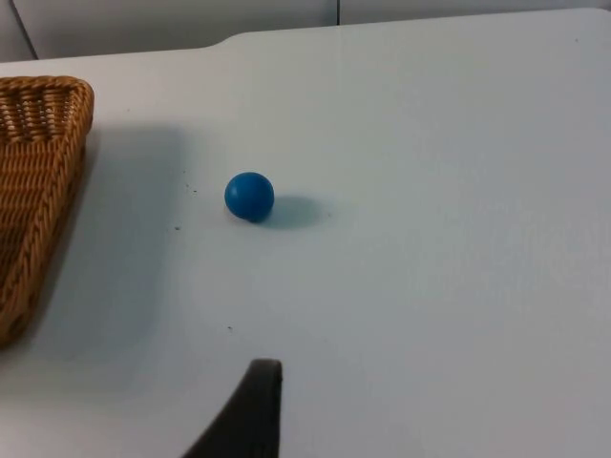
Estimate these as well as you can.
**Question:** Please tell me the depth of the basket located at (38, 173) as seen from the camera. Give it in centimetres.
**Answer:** The camera is 55.4 centimetres from the basket located at (38, 173).

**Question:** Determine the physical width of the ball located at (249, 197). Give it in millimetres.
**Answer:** About 43 millimetres across.

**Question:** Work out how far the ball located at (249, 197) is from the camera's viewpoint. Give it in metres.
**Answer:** I'd say 0.493 metres.

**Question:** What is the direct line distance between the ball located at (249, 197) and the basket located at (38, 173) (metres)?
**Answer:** roughly 0.215 metres

